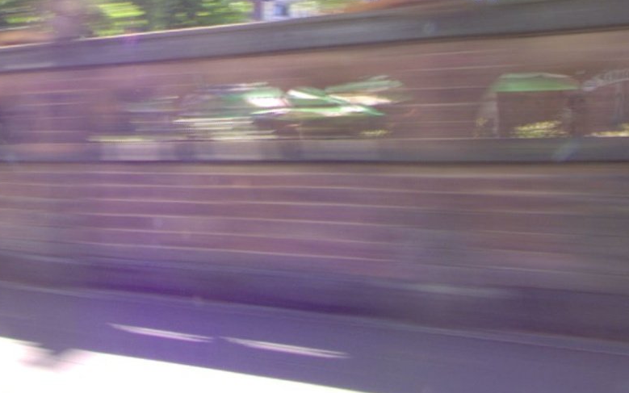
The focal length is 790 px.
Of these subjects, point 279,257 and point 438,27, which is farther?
point 279,257

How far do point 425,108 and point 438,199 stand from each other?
2.09 ft

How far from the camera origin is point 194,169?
671cm

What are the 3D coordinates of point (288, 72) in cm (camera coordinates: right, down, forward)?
(-21, -96, 645)

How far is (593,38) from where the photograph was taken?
575cm

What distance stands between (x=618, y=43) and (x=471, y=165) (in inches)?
46.4

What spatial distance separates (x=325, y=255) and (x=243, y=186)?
86 centimetres

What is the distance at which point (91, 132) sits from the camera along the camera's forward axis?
7112mm

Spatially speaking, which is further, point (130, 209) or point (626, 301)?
point (130, 209)

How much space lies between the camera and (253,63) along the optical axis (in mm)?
6513

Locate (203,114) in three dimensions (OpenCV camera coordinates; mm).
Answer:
(-954, -677, 6832)

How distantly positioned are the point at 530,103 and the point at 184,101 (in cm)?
267

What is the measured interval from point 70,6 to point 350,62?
2732 millimetres

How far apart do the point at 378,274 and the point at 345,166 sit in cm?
82

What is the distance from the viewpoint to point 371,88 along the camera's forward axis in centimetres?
628

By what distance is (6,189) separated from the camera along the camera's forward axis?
739 cm

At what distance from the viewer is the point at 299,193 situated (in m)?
6.42

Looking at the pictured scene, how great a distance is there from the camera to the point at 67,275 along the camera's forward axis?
6993mm

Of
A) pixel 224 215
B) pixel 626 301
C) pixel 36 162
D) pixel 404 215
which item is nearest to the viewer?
pixel 626 301

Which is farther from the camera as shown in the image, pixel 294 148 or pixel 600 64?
pixel 294 148

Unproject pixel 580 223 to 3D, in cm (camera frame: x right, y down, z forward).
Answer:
(170, 15, 580)

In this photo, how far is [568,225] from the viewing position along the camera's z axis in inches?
229

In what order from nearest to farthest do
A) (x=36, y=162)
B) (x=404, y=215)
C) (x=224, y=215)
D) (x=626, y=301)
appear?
(x=626, y=301) < (x=404, y=215) < (x=224, y=215) < (x=36, y=162)
